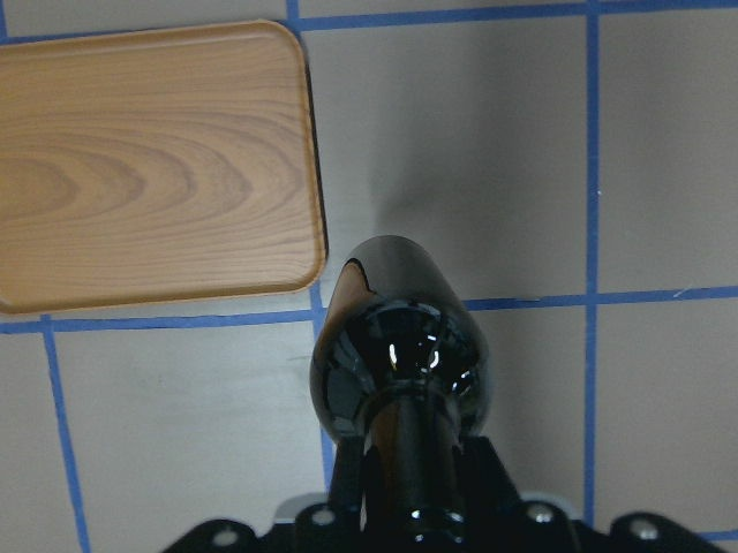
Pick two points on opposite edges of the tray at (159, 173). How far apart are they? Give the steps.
Actual size ≈ 22.3 cm
Edges: (143, 32), (165, 301)
Size in pixels = √((165 − 143)² + (301 − 32)²) = 270 px
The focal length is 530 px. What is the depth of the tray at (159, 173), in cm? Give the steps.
Distance = focal length × actual size ÷ size in pixels = 530 × 22.3 ÷ 270 = 43.8 cm
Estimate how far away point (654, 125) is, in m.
0.446
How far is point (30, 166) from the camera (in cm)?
45.1
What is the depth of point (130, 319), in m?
0.475
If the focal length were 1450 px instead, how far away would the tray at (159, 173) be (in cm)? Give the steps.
Distance = focal length × actual size ÷ size in pixels = 1450 × 22.3 ÷ 270 = 119.8 cm
